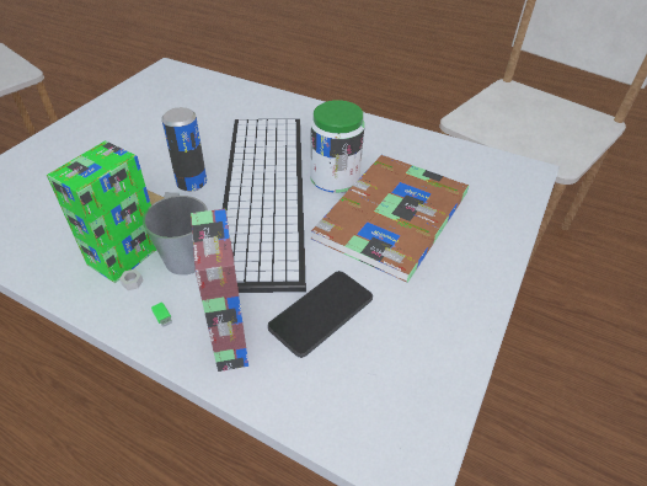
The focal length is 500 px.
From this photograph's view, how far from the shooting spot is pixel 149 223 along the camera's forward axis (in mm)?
678

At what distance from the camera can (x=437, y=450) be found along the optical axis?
545 mm

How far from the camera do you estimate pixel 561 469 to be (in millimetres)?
1302

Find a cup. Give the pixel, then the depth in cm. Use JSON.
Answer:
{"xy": [172, 224], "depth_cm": 72.0}

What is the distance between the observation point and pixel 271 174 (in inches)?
33.62

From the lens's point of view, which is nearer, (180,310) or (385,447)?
(385,447)

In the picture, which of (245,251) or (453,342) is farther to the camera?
(245,251)

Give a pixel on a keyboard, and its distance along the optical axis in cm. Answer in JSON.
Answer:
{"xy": [266, 206], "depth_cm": 79.5}

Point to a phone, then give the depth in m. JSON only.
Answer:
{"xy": [319, 313], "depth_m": 0.659}

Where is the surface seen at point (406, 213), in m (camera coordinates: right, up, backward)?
(0.129, 0.046, -0.791)

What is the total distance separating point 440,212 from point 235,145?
386 millimetres

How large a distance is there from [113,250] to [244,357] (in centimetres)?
23.9

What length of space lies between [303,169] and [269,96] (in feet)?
0.884

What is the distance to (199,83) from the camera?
1112mm

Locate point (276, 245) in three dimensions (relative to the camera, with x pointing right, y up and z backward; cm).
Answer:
(-7.0, -0.3, -73.3)

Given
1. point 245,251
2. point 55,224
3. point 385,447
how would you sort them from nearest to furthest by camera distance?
point 385,447 → point 245,251 → point 55,224

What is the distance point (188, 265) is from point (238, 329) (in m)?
0.182

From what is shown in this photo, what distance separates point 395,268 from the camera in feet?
2.322

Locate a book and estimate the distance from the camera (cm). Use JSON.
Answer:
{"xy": [391, 217], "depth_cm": 78.4}

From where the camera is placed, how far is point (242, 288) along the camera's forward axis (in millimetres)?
680

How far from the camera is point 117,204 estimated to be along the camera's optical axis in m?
0.637
